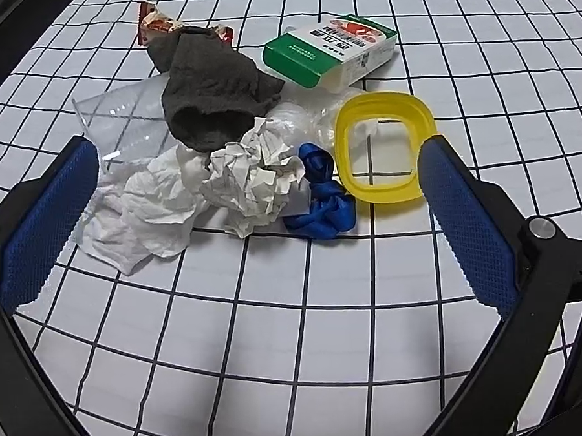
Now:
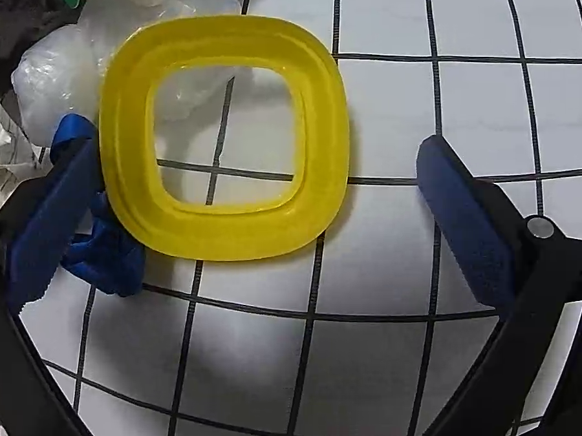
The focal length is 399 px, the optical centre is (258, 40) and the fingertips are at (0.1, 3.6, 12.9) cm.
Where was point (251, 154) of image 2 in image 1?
[386, 166]
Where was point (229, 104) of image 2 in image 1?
[370, 146]
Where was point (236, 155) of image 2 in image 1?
[378, 167]
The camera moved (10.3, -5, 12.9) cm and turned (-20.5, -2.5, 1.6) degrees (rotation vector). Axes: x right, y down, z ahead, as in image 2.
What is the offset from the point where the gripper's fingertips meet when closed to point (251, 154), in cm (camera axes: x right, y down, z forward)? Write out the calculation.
Match in image 1: (386, 166)
Lens distortion: too large to triangulate
Depth by eye ≈ 13.6 cm
Right of the camera = (x - centre x) * depth / focal length = (251 - 258) * 13.6 / 399 = -0.2 cm
Down from the camera = (y - centre y) * depth / focal length = (154 - 40) * 13.6 / 399 = 3.9 cm
Offset = (right, down, depth) - fingertips = (-0.2, 3.9, 13.6) - (0.1, 3.6, 12.9) = (-0.3, 0.3, 0.7) cm
Is that point where the fingertips would close? maybe
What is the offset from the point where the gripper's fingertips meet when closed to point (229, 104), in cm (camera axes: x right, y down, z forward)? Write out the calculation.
Match in image 1: (370, 146)
Lens distortion: small
Corrected for the turn = (370, 146) rotated by (20.5, 2.5, -1.6) degrees = (387, -2)
Parallax in x = 387 - 229 = 158 px
Pixels from centre = 387 - 258 = 129 px
Depth = (focal length * move right - pixels from centre * move ahead) / parallax = (399 * 10.3 - 129 * 12.9) / 158 = (4109.7 - 1664.1) / 158 = 2445.6 / 158 = 15.5 cm
Right of the camera = (x - centre x) * depth / focal length = (229 - 258) * 15.5 / 399 = -1.1 cm
Down from the camera = (y - centre y) * depth / focal length = (104 - 40) * 15.5 / 399 = 2.5 cm
Offset = (right, down, depth) - fingertips = (-1.1, 2.5, 15.5) - (0.1, 3.6, 12.9) = (-1.2, -1.1, 2.6) cm
Is that point where the fingertips would close? no
